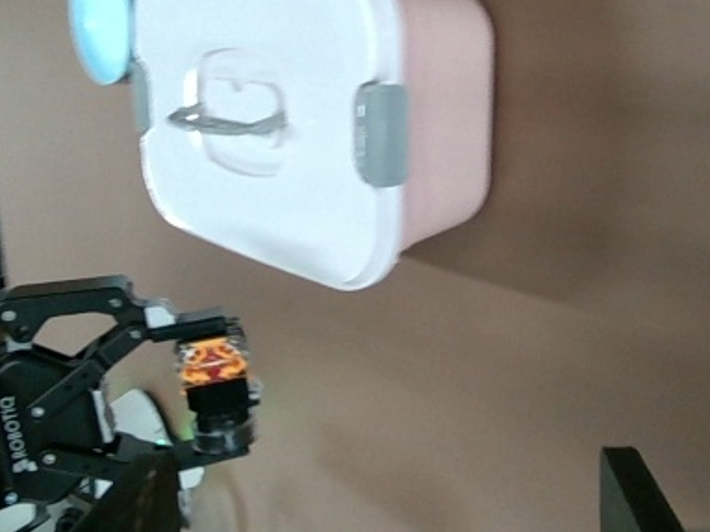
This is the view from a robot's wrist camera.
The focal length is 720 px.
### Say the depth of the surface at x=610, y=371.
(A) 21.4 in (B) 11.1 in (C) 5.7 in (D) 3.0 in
(A)

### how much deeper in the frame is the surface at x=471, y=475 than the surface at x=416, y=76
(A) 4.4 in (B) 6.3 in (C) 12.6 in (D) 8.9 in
(D)

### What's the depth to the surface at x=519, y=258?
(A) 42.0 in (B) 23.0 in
(B)

